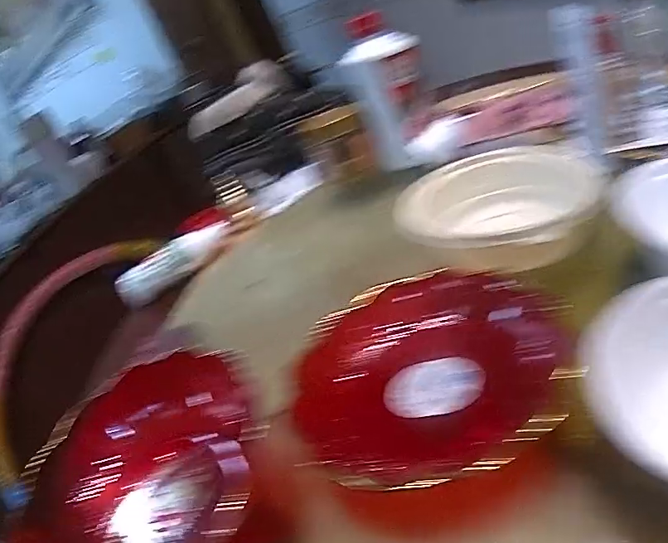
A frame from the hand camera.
Q1. Need to know how much deeper pixel x=187, y=243 is than pixel x=651, y=312. Answer in centimeters.
A1. The front-to-back separation from pixel x=651, y=312 back to pixel x=187, y=243 is 42.4 centimeters.

Q2. What's nearer the camera in this picture, pixel x=169, y=162 or pixel x=302, y=178?
A2. In the depth comparison of pixel x=169, y=162 and pixel x=302, y=178, the closer one is pixel x=302, y=178.

Q3. Which would the camera see as farther away: pixel x=74, y=522 or pixel x=346, y=138?
A3. Checking pixel x=74, y=522 against pixel x=346, y=138, the farther from the camera turns out to be pixel x=346, y=138.

Q4. How far from the camera would you say pixel x=148, y=93 is in centimeters?
A4. In this image, the depth of pixel x=148, y=93 is roughly 143.4 centimeters.

